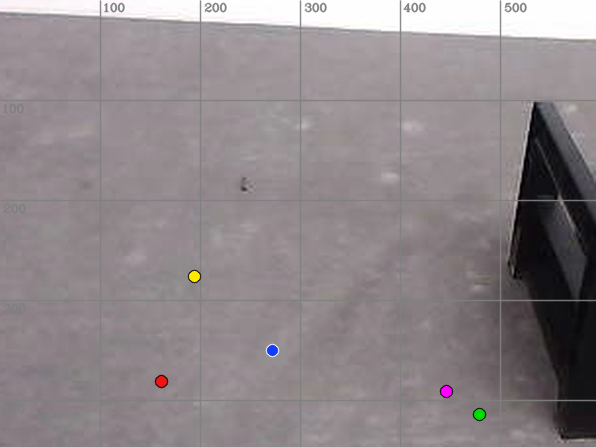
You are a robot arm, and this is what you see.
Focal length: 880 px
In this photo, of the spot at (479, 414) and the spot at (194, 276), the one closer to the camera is the spot at (479, 414).
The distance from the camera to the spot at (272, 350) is 34.5 centimetres.
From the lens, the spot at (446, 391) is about 32.0 centimetres away.
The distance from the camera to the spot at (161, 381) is 33.0 centimetres.
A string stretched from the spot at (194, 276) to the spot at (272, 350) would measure 6.5 centimetres.
